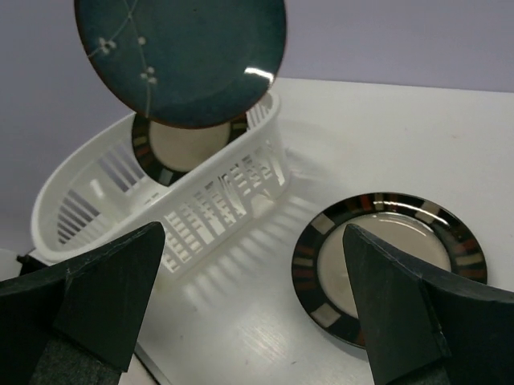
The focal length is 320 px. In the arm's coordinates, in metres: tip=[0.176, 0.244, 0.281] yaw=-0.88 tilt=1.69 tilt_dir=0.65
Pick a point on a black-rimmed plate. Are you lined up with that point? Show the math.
Black-rimmed plate: pixel (409, 222)
Spot straight below the gripper: below the picture
Error right in the picture ≈ 0.119 m
Error up in the picture ≈ 0.186 m
Picture right, in the arm's axes = (cos(yaw), sin(yaw)) = (cos(-0.88), sin(-0.88)) = (0.637, -0.771)
Picture up, in the arm's axes = (-sin(yaw), cos(yaw)) = (0.771, 0.637)
Move = error right * picture right + error up * picture up = 0.119 * (0.637, -0.771) + 0.186 * (0.771, 0.637) = (0.219, 0.027) m
New position = tip + move = (0.176, 0.244) + (0.219, 0.027) = (0.395, 0.271) m
Distance to move = sqrt(0.219^2 + 0.027^2) = 0.221 m
Lined up (within 0.02 m)? 0.221 >= 0.02, so no
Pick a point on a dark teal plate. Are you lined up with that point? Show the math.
Dark teal plate: pixel (189, 63)
Spot straight below the gripper: below the picture
Error right in the picture ≈ -0.077 m
Error up in the picture ≈ 0.245 m
Picture right, in the arm's axes = (cos(yaw), sin(yaw)) = (cos(-0.88), sin(-0.88)) = (0.637, -0.771)
Picture up, in the arm's axes = (-sin(yaw), cos(yaw)) = (0.771, 0.637)
Move = error right * picture right + error up * picture up = -0.077 * (0.637, -0.771) + 0.245 * (0.771, 0.637) = (0.140, 0.215) m
New position = tip + move = (0.176, 0.244) + (0.140, 0.215) = (0.316, 0.459) m
Distance to move = sqrt(0.140^2 + 0.215^2) = 0.257 m
Lined up (within 0.02 m)? 0.257 >= 0.02, so no
